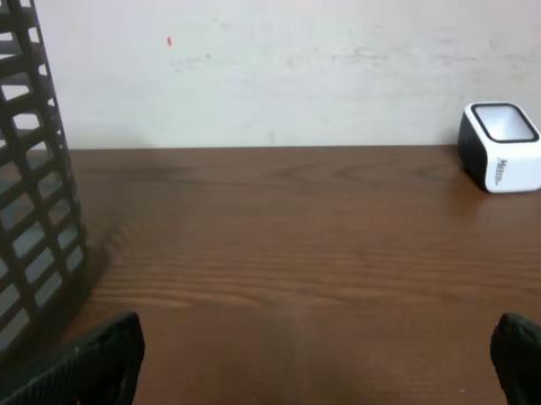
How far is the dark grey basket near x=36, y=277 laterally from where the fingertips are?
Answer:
Left by 0.218 m
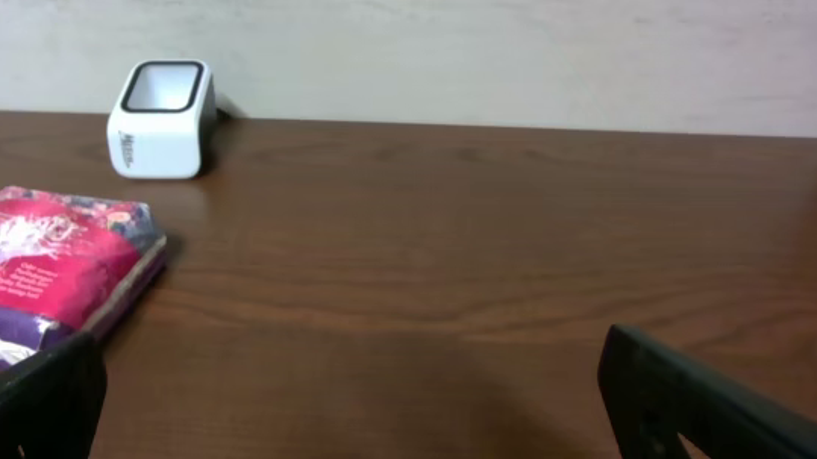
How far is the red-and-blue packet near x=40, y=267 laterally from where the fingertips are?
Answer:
Left by 0.175 m
